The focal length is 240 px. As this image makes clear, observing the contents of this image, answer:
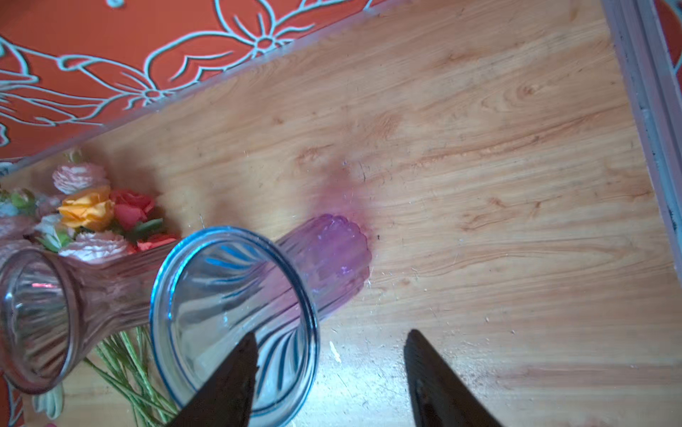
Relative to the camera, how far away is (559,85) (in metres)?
0.27

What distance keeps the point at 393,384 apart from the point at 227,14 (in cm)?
50.2

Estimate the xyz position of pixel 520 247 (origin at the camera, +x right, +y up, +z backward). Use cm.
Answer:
(21.6, -4.4, -27.5)

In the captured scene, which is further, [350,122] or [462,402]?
[350,122]

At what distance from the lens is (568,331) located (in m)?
0.26

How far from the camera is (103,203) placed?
35.3 centimetres

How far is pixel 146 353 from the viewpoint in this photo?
42.4 cm

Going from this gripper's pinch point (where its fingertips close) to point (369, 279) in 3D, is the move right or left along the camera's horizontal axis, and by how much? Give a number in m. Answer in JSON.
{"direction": "right", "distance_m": 0.050}

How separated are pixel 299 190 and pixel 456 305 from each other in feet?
0.82

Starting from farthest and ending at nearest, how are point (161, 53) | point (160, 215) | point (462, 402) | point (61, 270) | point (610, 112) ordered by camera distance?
point (160, 215)
point (161, 53)
point (610, 112)
point (61, 270)
point (462, 402)

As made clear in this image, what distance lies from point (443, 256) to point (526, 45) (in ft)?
0.81

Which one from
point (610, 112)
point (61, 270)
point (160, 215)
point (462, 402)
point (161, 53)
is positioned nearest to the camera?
point (462, 402)

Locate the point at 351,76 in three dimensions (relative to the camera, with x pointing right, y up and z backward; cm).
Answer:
(2.5, 16.9, -33.3)

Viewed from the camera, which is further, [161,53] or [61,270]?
[161,53]

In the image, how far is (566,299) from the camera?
0.860 ft

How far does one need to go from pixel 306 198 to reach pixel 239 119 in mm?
166

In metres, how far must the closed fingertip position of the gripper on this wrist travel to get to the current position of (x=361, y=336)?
0.26

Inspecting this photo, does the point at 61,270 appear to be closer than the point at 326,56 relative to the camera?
Yes

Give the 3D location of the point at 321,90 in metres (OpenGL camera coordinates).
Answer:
(-0.017, 0.156, -0.345)

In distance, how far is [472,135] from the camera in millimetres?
290

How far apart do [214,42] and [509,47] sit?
392 millimetres

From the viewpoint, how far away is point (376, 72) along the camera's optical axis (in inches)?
12.73

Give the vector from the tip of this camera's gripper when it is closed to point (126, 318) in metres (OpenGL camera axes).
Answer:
(-0.183, -0.044, -0.119)

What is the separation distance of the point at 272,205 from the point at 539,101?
357 mm

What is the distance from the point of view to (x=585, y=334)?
257mm

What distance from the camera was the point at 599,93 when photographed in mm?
258

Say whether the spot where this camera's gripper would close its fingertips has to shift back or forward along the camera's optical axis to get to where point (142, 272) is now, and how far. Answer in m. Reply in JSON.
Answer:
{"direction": "forward", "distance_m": 0.134}
